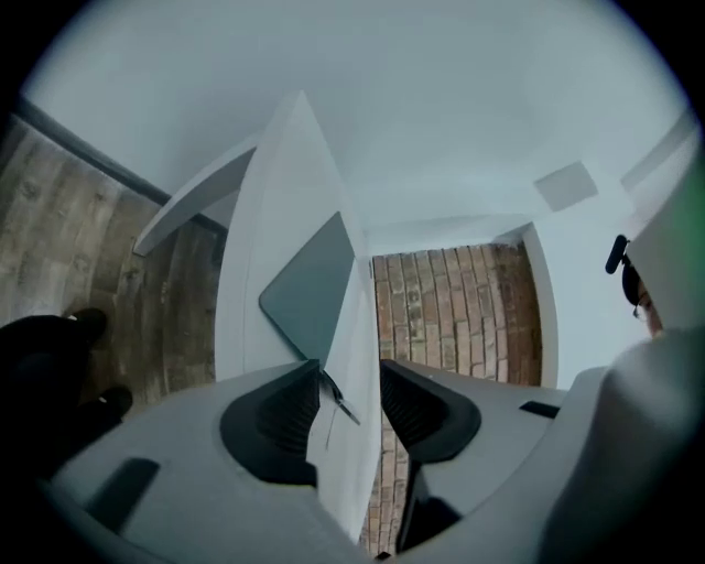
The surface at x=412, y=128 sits 31.9 centimetres from the camera.
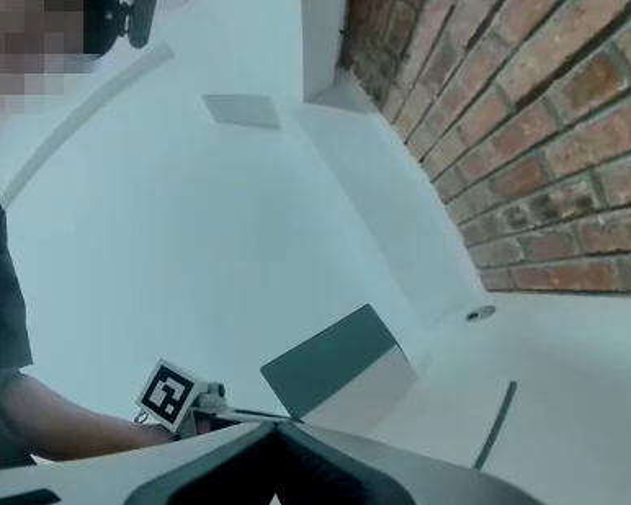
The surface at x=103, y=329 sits 68.3 centimetres from the camera.
